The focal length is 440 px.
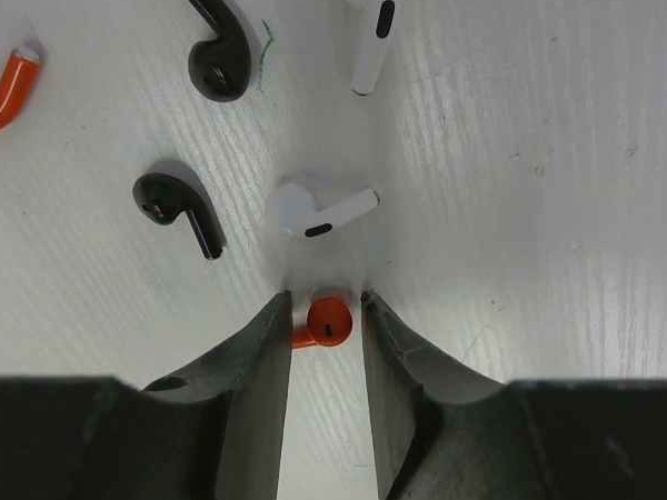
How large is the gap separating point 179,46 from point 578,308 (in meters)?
0.151

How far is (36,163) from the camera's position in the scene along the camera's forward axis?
0.412 feet

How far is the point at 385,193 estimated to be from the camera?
130mm

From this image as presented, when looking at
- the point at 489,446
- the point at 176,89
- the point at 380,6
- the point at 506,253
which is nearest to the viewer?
the point at 489,446

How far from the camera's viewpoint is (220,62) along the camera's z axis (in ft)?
0.337

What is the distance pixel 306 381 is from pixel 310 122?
101 mm

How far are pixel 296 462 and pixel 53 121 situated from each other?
0.547ft

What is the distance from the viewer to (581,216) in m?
0.133

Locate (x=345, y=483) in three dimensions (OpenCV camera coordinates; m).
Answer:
(0.006, 0.113, 0.207)

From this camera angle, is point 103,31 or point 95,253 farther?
point 95,253

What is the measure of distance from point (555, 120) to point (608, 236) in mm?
45

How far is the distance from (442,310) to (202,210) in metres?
0.087

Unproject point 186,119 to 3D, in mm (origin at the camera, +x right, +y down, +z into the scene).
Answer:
(-41, -36, 119)

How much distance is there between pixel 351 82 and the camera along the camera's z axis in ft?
0.371

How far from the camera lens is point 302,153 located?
124 mm

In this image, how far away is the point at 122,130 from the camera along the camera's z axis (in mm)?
120

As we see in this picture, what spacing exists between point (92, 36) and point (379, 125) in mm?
77

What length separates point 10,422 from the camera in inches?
1.26

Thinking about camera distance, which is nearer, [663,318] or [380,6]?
[380,6]

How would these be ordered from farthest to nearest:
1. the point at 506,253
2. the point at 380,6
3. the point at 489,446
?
the point at 506,253 > the point at 380,6 > the point at 489,446

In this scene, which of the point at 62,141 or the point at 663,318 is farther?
the point at 663,318

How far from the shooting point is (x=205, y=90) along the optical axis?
10.9 cm

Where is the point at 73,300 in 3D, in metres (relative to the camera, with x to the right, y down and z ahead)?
(-0.091, 0.018, 0.151)
